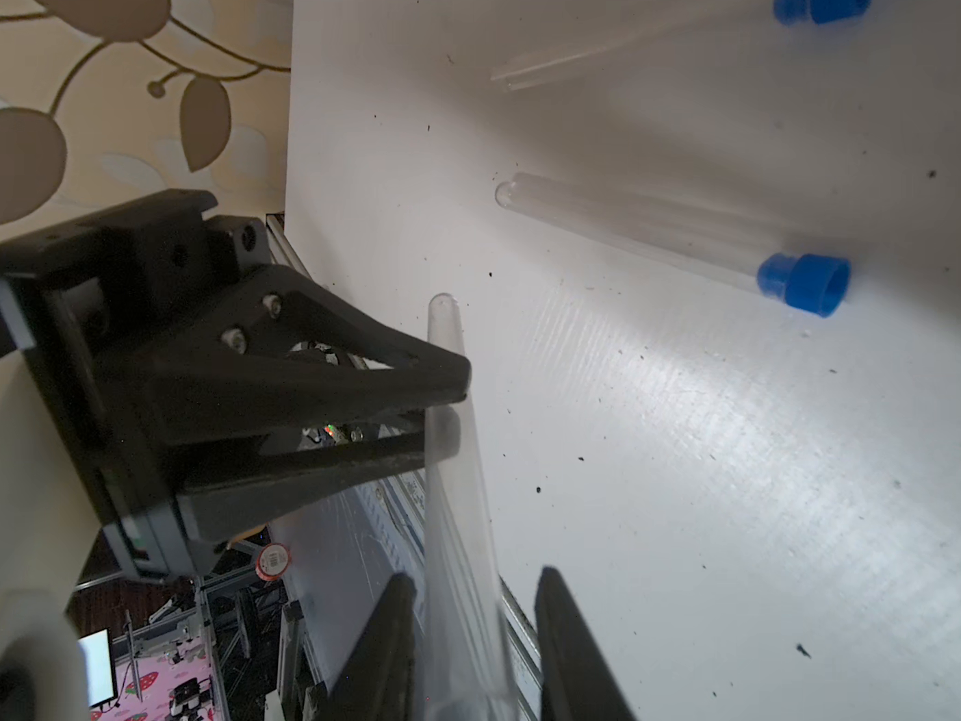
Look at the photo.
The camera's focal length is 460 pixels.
Moving left or right — which one takes the gripper toward the blue stopper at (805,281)?
1: right
2: left
Answer:
1
Which direction should the gripper move sideways to line up with the test tube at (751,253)?
1: left
2: right
Answer:
2
